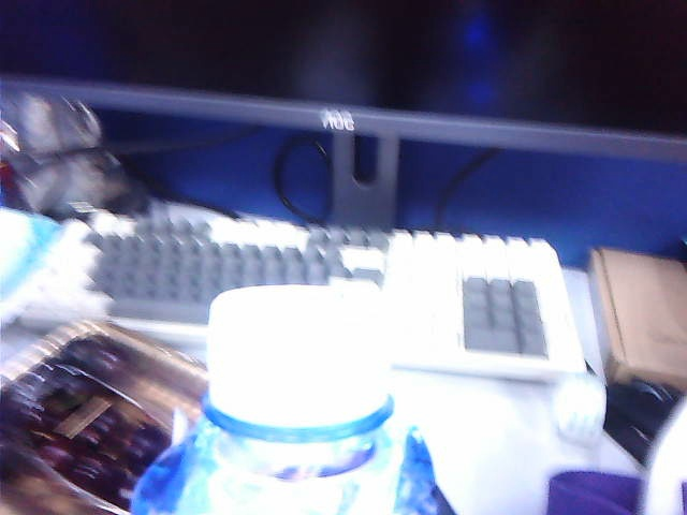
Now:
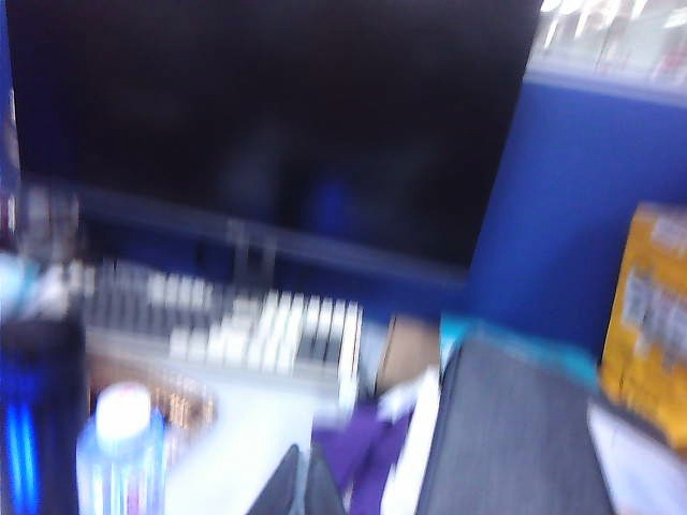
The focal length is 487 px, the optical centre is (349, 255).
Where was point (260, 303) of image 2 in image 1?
[384, 248]
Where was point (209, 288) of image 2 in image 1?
[302, 234]
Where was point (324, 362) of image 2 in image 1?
[520, 345]
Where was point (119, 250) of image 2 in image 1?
[169, 190]
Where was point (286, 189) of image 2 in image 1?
[430, 26]
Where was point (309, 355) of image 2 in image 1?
[490, 333]
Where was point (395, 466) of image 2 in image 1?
out of view
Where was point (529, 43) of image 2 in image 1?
out of view
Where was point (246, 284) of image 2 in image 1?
[356, 222]
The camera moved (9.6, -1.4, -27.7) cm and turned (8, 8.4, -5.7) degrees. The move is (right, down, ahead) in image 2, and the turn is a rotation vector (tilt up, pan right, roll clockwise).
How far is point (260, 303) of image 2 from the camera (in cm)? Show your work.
Match in image 1: (384, 248)
Lens distortion: small
Without the rotation = (384, 248) rotated by (-8, -8.4, 5.7) degrees = (310, 316)
Disparity in x = 310 - 260 = 50 px
Pixels from centre = 310 - 349 = -39 px
Depth = (focal length × move right - pixels from centre × move ahead) / disparity = (487 × 9.6 - (-39) × (-27.7)) / 50 = (4675.2 - 1080.3) / 50 = 3594.9 / 50 = 71.9 cm
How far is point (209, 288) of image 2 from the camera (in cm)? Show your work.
Match in image 1: (302, 234)
Lens distortion: small
Without the rotation = (302, 234) rotated by (-8, -8.4, 5.7) degrees = (227, 294)
Disparity in x = 227 - 209 = 18 px
Pixels from centre = 227 - 349 = -122 px
Depth = (focal length × move right - pixels from centre × move ahead) / disparity = (487 × 9.6 - (-122) × (-27.7)) / 18 = (4675.2 - 3379.4) / 18 = 1295.8 / 18 = 72.0 cm
